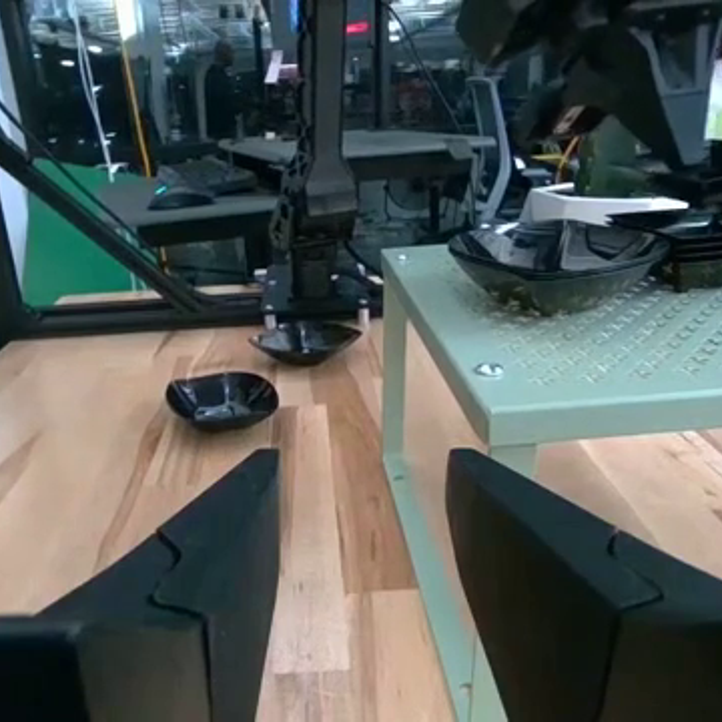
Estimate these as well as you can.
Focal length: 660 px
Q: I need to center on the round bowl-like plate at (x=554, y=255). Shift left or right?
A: right
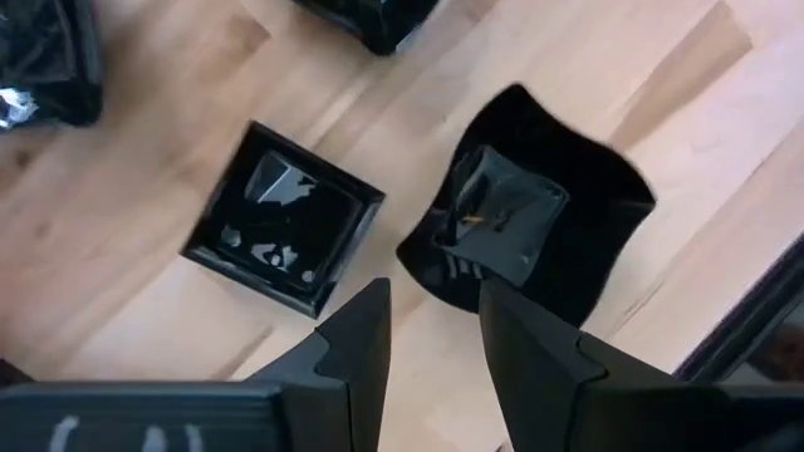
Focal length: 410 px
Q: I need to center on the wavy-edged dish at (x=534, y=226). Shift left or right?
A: right
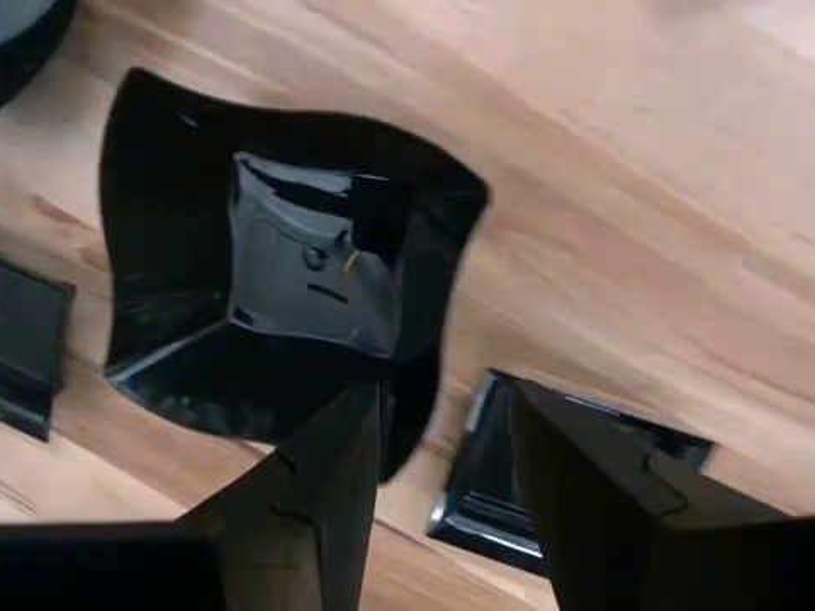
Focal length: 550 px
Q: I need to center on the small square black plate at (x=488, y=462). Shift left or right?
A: right
